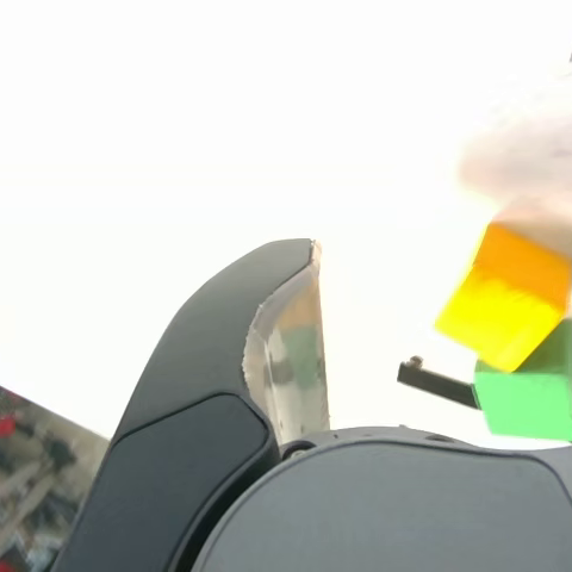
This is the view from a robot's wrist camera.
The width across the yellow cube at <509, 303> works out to 3.8 cm.
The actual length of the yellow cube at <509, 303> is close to 5.5 cm.
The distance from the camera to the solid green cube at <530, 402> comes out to 20.5 cm.
